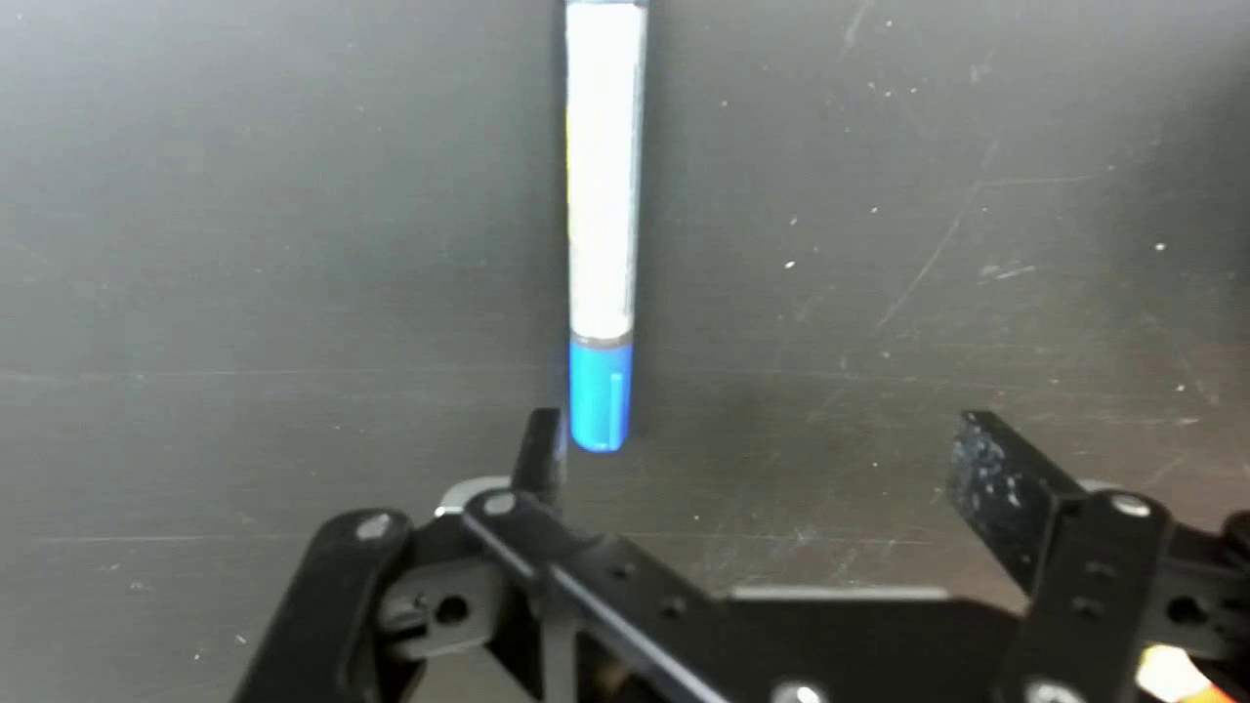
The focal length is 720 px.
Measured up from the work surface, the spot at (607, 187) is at 1.6 cm.
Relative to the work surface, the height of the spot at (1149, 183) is 0.0 cm.
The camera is 19.5 cm above the work surface.
